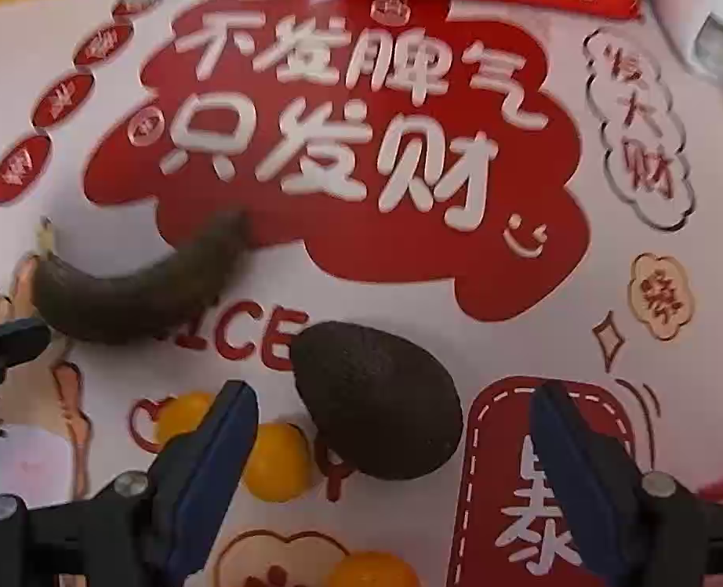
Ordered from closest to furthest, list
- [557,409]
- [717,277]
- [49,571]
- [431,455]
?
[49,571], [557,409], [431,455], [717,277]

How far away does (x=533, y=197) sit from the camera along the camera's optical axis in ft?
0.885

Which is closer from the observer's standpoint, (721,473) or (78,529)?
(78,529)

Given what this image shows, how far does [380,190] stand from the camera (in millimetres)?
269

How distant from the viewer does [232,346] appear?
231 mm

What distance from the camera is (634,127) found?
0.299 m

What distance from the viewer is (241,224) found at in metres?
0.237

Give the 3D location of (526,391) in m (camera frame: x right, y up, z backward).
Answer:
(0.081, -0.049, -0.224)

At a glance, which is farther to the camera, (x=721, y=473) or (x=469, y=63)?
(x=469, y=63)

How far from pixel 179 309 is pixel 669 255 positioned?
284mm

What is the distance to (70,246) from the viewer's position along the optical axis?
0.250 m

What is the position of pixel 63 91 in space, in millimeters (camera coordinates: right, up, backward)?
(-241, 155, -303)

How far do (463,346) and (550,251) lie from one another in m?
0.078

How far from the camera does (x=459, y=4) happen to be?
349 mm

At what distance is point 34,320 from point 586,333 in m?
0.255

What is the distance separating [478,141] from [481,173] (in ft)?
0.086

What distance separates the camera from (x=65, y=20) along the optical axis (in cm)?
34.5

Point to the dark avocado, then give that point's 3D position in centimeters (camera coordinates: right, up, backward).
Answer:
(380, 400), at (0.7, -4.1, -17.8)
